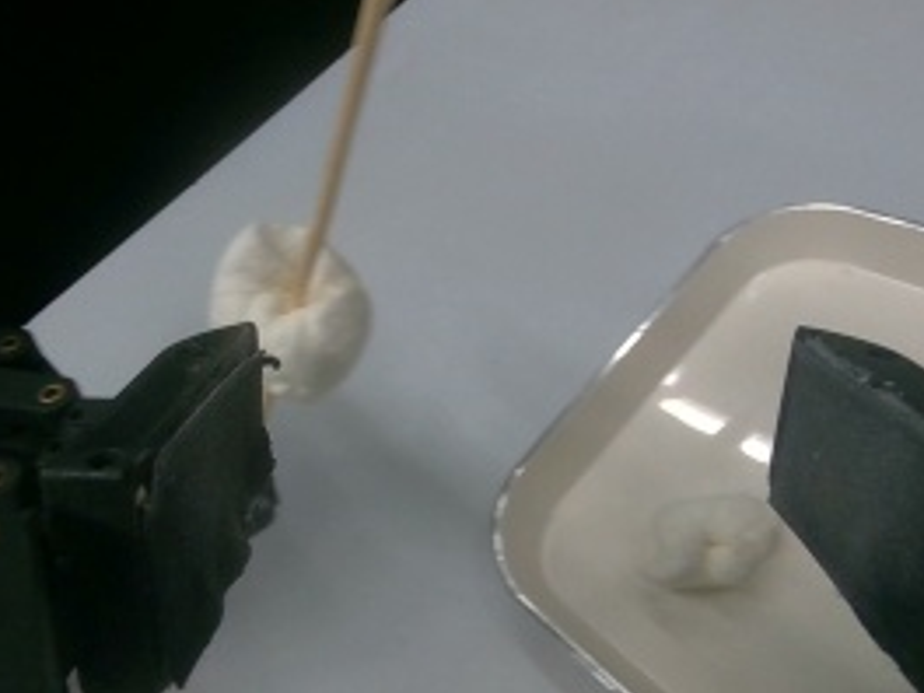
(1) what's the camera-frame offset from the tray near <747, 666> to the marshmallow near <715, 533> (left/right, up/down, forward/back)?
Solution: 0.001 m left, 0.027 m up, 0.017 m forward
(2) Looking at this image, is the marshmallow too wide for a gripper whose fingers open to 0.04 m? (yes/no)
Solution: No
